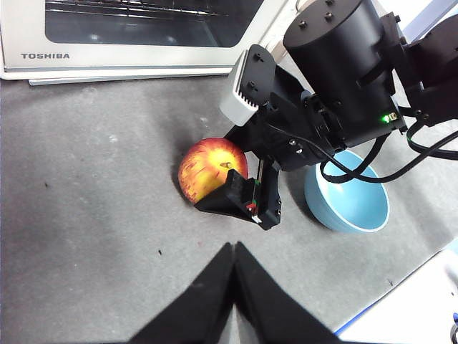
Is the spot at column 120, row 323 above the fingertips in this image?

No

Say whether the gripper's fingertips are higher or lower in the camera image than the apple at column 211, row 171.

Lower

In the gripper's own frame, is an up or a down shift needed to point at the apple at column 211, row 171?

Down

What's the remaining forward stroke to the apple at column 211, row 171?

~20.3cm

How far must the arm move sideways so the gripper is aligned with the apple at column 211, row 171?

Left: 2.4cm

